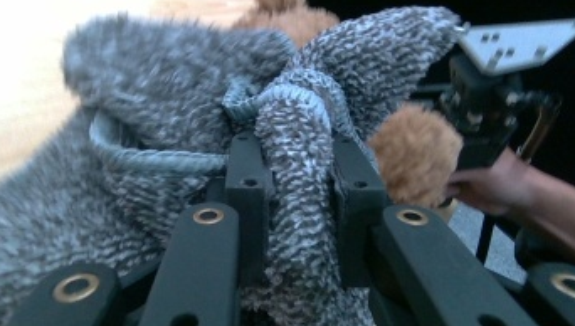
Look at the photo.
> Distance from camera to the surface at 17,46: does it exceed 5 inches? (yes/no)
Yes.
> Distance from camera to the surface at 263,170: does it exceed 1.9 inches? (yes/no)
Yes.
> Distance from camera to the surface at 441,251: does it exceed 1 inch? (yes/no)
Yes.
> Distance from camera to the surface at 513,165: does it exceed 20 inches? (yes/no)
No.
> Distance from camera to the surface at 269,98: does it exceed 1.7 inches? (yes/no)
Yes.
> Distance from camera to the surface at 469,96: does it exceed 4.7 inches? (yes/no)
Yes.
